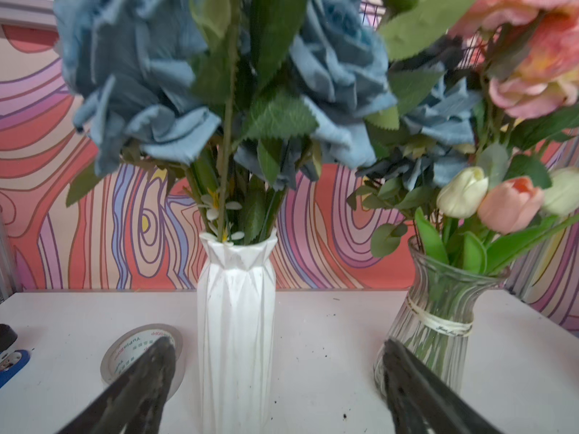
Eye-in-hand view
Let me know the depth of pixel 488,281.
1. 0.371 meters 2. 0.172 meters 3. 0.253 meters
3
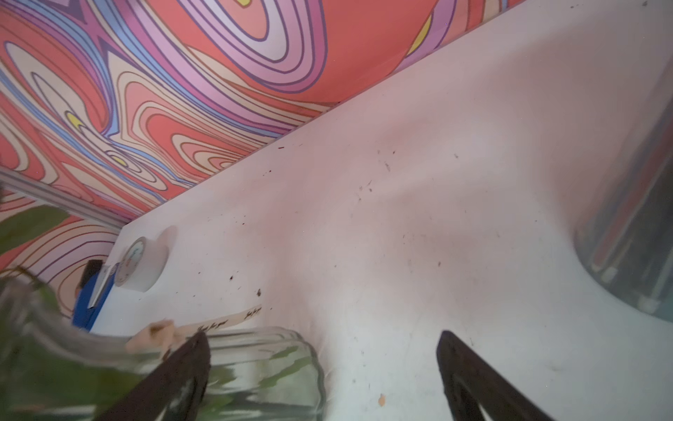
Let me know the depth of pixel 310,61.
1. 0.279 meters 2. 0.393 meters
2
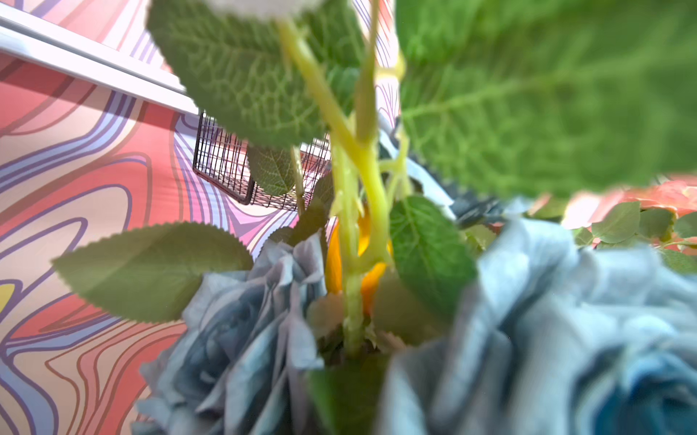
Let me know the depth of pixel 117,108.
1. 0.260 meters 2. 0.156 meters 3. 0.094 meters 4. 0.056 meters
1
